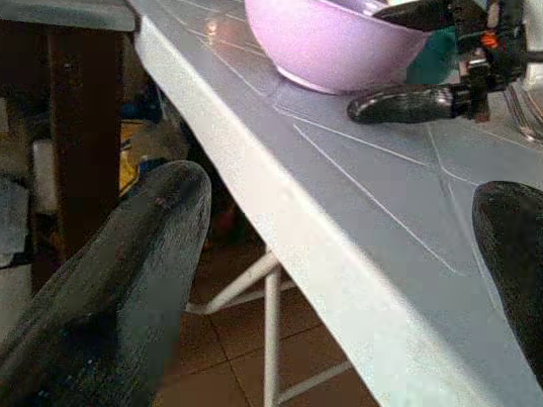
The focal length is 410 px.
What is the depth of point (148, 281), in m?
0.065
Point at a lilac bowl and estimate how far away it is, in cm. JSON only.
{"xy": [314, 27], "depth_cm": 25.4}
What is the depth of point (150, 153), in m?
0.785
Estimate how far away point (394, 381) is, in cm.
14.7
